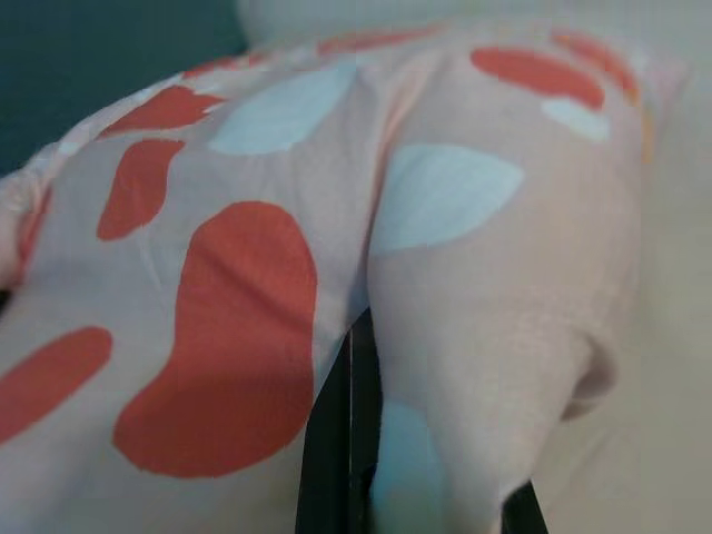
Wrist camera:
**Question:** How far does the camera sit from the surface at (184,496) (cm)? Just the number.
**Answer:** 8.8

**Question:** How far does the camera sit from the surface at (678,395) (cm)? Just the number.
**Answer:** 21.9

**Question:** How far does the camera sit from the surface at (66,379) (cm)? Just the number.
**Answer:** 10.3

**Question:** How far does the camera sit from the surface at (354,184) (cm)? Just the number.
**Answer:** 11.0

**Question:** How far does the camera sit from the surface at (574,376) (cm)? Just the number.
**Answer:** 6.7

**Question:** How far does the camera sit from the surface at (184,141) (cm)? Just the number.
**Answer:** 13.6

